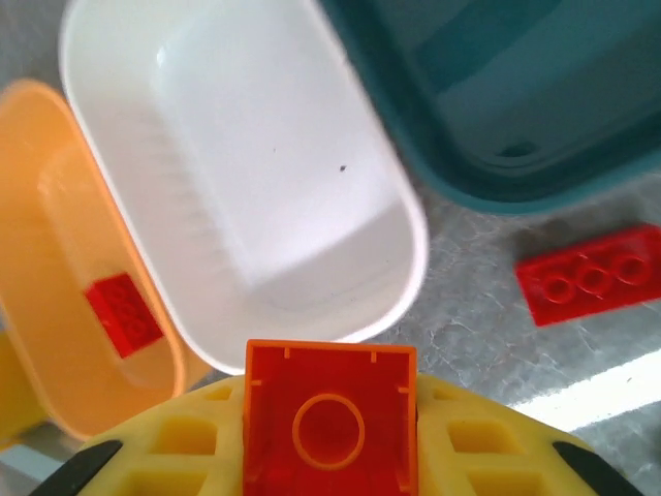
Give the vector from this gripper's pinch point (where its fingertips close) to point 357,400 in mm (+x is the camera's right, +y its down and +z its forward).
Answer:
(4, -8, -23)

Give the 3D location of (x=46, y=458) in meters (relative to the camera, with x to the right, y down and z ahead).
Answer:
(-0.254, 0.188, 0.353)

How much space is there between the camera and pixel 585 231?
207mm

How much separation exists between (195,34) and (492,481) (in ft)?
0.982

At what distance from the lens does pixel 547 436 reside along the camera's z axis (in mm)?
64

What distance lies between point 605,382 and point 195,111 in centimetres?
30.5

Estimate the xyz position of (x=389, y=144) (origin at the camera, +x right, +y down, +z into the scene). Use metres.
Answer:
(0.024, -0.044, 0.175)

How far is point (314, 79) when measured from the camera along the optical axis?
246 mm

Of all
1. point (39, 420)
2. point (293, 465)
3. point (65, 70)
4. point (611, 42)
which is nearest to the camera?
point (293, 465)

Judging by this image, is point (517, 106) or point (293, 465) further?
point (517, 106)

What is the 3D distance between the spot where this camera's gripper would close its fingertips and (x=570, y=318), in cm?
15.6

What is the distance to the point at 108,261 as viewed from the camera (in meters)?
0.346

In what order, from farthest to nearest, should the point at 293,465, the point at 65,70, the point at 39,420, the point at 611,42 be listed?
the point at 39,420, the point at 65,70, the point at 611,42, the point at 293,465

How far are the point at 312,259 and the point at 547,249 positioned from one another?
140 mm

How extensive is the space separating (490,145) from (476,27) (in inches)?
2.39

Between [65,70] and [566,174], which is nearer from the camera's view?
[566,174]

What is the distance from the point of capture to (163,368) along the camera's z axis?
0.339m

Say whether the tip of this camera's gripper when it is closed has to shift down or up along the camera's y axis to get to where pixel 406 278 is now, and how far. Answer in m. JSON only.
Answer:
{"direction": "up", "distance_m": 0.020}

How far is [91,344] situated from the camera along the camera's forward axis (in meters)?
0.351

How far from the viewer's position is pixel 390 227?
0.244 meters

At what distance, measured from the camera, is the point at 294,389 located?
0.071 m

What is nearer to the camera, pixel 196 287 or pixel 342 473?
pixel 342 473

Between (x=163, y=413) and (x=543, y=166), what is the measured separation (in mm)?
203

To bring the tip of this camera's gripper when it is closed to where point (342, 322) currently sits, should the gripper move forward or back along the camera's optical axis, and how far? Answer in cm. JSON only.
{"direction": "forward", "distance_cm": 14.5}

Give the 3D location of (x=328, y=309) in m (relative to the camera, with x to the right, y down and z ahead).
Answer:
(-0.004, 0.043, 0.267)

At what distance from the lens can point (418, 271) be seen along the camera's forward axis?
178 mm

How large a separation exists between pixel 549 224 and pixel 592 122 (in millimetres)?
53
